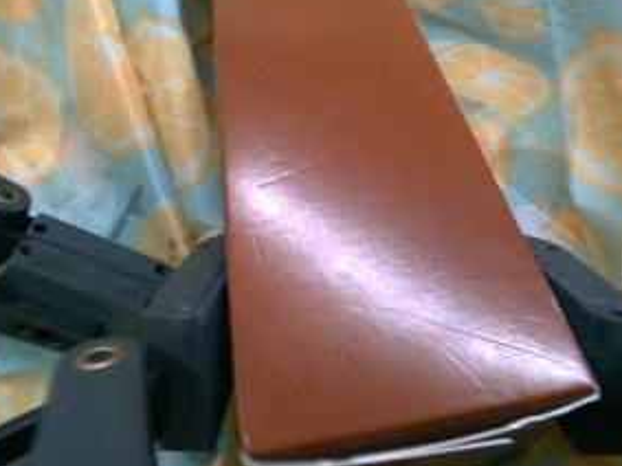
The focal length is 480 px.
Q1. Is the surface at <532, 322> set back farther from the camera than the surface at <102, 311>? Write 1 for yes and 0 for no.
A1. 0

